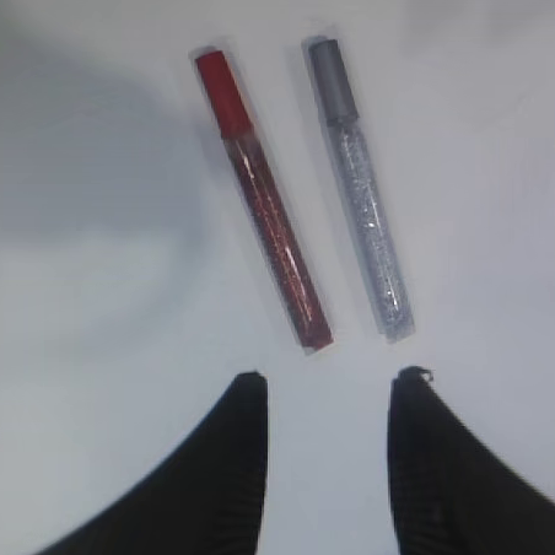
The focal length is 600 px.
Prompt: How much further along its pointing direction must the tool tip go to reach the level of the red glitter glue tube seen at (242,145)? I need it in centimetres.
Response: 14.1

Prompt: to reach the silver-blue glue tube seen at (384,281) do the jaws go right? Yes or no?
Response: yes

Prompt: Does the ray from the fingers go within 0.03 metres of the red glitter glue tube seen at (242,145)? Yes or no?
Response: no

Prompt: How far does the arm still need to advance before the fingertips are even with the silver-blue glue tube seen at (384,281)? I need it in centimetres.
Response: 13.8

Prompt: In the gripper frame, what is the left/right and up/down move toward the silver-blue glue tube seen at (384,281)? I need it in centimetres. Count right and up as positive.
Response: [2.5, -3.1]

